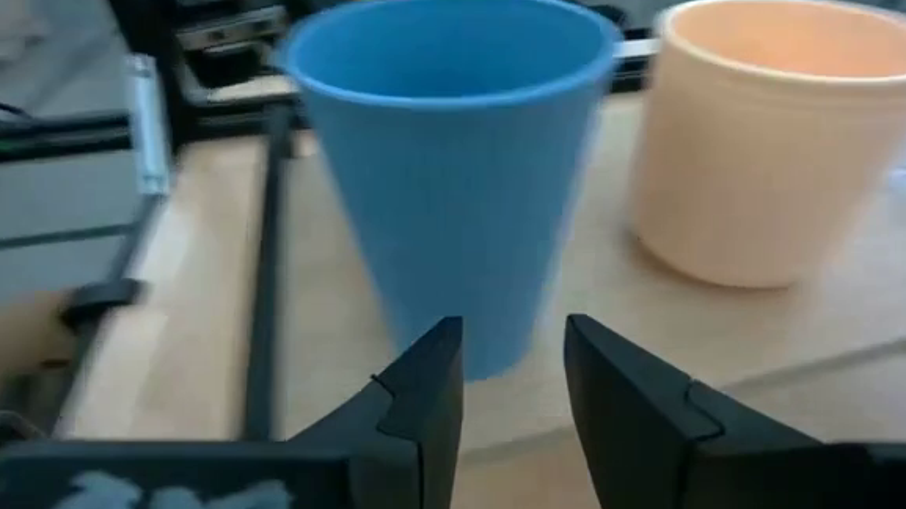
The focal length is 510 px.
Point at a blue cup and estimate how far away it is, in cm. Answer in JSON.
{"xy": [453, 80], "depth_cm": 17.1}
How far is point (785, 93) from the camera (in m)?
0.142
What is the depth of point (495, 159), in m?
0.111
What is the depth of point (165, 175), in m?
0.541
